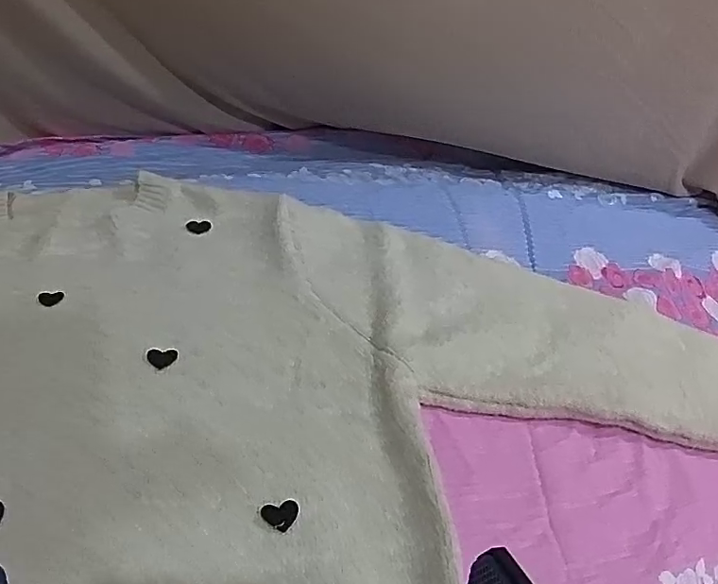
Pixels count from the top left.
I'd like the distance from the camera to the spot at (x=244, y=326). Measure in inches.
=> 15.2 in.
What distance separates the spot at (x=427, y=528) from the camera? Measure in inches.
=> 11.2 in.
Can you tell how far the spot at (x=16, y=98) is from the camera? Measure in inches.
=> 21.3 in.
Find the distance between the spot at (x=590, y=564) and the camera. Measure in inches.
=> 11.6 in.
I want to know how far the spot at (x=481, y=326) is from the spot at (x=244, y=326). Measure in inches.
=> 6.8 in.
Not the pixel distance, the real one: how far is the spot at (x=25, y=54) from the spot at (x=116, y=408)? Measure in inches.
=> 16.2 in.
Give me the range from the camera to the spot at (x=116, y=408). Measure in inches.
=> 12.6 in.
